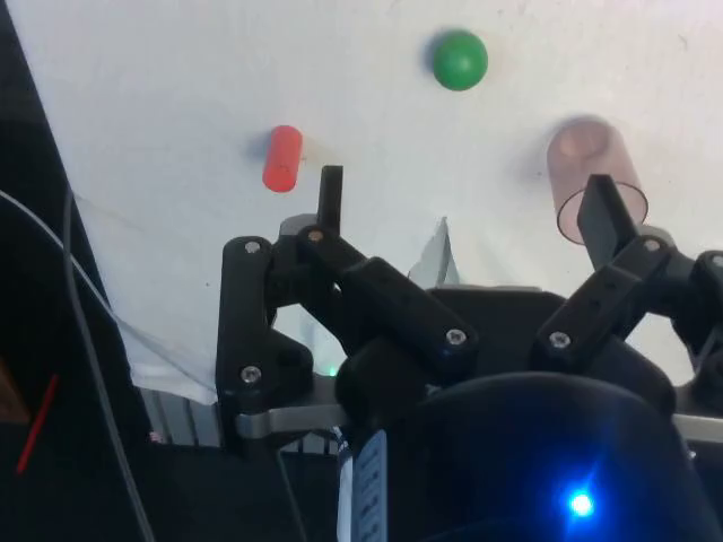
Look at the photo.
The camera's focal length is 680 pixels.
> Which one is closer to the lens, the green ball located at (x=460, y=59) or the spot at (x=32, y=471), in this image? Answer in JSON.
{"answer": "green ball located at (x=460, y=59)"}
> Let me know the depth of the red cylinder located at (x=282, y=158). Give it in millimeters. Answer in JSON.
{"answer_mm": 583}
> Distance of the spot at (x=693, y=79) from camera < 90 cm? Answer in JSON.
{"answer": true}
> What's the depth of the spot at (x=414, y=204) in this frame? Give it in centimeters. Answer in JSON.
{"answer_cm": 67.8}
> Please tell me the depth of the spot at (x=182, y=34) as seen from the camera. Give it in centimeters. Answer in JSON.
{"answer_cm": 55.3}
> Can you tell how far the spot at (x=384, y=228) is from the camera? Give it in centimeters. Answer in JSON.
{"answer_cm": 70.5}
